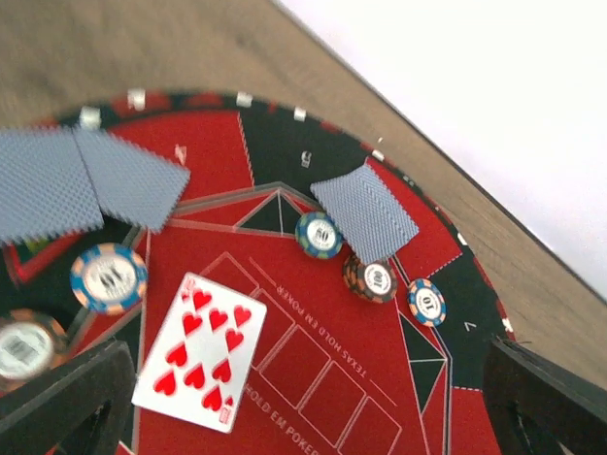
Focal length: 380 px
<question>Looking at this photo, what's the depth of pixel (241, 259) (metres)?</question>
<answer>0.281</answer>
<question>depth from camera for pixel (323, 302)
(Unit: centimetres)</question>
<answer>29.7</answer>
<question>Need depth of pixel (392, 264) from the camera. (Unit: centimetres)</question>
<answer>34.6</answer>
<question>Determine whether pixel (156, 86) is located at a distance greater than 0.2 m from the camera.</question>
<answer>yes</answer>
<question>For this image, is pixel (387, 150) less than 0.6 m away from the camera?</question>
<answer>yes</answer>
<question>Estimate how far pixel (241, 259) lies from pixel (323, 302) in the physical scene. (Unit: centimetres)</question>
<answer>7.3</answer>
